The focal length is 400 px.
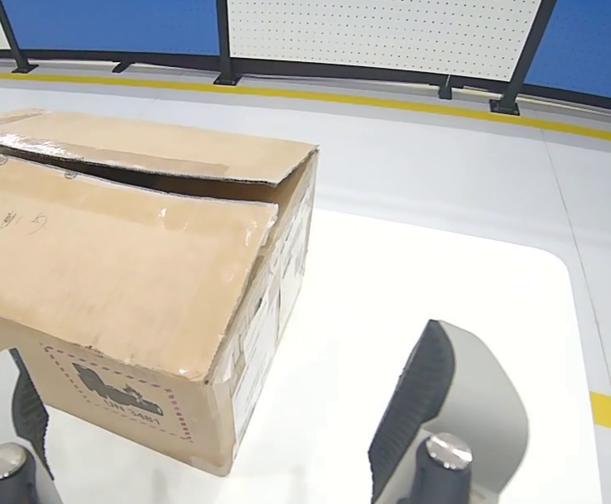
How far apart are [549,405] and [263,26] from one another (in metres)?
2.281

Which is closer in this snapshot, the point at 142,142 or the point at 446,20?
the point at 142,142

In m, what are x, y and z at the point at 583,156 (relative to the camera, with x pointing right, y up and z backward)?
(1.237, 0.414, -2.000)

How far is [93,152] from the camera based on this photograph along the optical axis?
289mm

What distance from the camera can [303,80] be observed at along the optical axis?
7.814 ft

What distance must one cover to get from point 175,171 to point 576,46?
2423mm

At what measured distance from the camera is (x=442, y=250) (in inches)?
19.91

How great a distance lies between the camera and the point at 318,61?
7.486 ft

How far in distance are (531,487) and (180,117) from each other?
2111 millimetres

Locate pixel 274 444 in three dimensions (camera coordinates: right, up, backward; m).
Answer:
(-0.025, -0.167, -0.328)

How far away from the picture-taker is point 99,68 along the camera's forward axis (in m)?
2.459

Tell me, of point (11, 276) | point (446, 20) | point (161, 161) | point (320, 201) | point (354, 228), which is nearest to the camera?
point (11, 276)

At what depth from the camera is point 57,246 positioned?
0.778ft

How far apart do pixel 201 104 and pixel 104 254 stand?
2.124 metres

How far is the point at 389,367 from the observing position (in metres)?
0.391

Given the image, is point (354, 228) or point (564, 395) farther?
point (354, 228)

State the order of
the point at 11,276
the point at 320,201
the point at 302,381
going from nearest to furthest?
the point at 11,276
the point at 302,381
the point at 320,201

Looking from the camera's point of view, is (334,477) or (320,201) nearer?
(334,477)

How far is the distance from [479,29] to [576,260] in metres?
1.212

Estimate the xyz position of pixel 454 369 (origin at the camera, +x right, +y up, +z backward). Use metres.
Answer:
(0.032, -0.026, -0.089)

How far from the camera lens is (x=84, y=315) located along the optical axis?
21.1cm

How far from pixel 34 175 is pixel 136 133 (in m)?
0.093

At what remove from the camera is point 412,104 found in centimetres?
223.0
